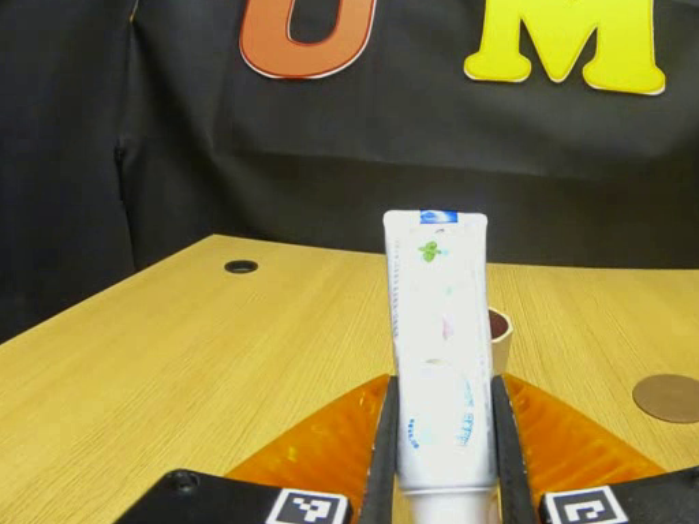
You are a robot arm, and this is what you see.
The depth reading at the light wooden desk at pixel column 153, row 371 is 38.0 centimetres.
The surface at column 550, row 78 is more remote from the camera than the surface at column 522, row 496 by 49.7 centimetres.
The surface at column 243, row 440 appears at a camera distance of 30.4 centimetres.
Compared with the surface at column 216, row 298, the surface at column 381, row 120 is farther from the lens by 11.9 centimetres.
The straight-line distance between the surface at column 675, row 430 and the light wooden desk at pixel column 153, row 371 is 46.5 centimetres.
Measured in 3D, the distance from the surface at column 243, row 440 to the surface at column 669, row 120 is 74.9 centimetres.
